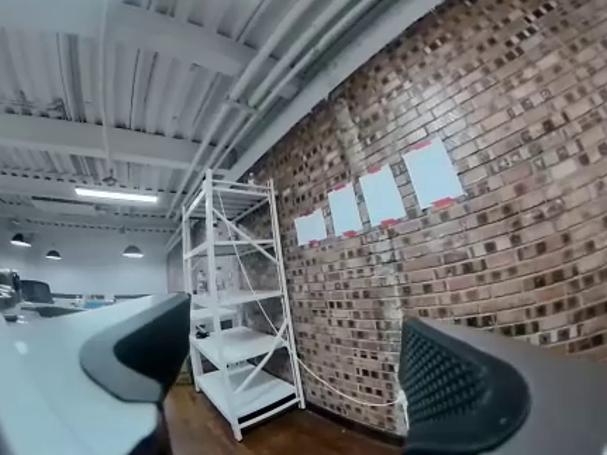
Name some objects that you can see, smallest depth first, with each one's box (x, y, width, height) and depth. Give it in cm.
1. white paper sheet: [403, 139, 60, 69], 87.2 cm
2. white paper sheet: [359, 166, 47, 59], 107.3 cm
3. white paper sheet: [328, 183, 35, 54], 130.0 cm
4. white metal shelf: [193, 290, 89, 18], 138.5 cm
5. white paper sheet: [294, 208, 33, 39], 150.0 cm
6. white metal shelf: [190, 327, 96, 42], 151.5 cm
7. white metal shelf: [183, 239, 92, 20], 174.4 cm
8. white metal shelf: [183, 180, 86, 40], 189.9 cm
9. white metal shelf: [190, 307, 47, 17], 203.1 cm

